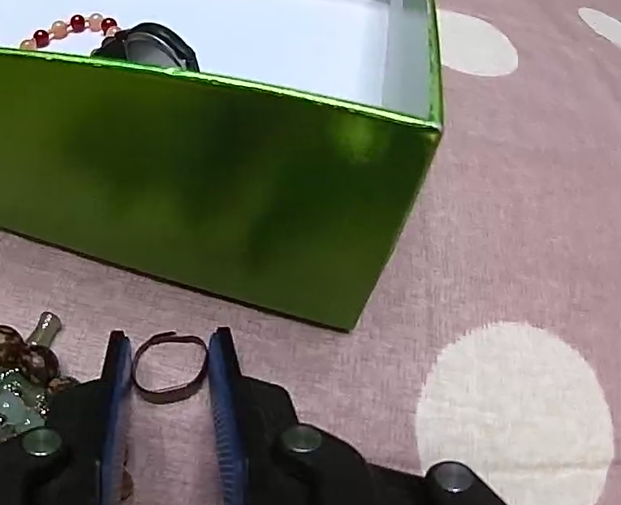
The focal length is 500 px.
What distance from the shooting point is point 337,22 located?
0.775 ft

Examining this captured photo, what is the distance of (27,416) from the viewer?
0.101 metres

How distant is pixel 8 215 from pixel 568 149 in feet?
0.756

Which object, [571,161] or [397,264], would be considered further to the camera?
[571,161]

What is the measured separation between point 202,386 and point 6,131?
3.19 inches

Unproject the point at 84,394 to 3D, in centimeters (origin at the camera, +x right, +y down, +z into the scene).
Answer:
(-4.3, 2.9, 8.8)

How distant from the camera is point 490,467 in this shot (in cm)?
12.4

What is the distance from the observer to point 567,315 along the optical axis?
15.6 cm

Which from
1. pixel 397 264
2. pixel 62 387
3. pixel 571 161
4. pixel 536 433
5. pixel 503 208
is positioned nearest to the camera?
pixel 62 387

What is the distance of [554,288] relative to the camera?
0.531ft

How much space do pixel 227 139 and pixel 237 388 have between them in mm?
49

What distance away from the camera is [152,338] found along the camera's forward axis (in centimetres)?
12.9

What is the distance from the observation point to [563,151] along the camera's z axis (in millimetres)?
208

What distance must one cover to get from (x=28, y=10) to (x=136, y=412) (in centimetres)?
22.8

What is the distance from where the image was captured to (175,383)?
0.123m

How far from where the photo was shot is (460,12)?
273 millimetres

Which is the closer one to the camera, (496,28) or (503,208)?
(503,208)

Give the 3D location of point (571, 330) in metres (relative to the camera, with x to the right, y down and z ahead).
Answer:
(0.091, 0.027, 0.153)

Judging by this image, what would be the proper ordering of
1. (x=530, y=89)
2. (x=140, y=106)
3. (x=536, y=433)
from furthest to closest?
(x=530, y=89) → (x=536, y=433) → (x=140, y=106)

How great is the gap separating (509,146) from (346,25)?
0.334ft

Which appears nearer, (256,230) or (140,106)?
(140,106)

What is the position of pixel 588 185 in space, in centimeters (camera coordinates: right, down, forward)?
(12.7, -2.6, 19.8)

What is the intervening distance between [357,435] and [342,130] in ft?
0.259
